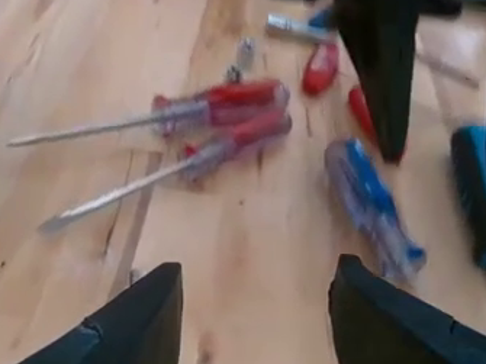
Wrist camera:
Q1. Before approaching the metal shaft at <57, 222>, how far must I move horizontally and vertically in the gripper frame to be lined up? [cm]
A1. 11 centimetres left, 5 centimetres down

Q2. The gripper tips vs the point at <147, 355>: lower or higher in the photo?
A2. higher

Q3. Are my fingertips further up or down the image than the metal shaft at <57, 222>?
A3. down

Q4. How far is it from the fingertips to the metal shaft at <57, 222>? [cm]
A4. 21 centimetres

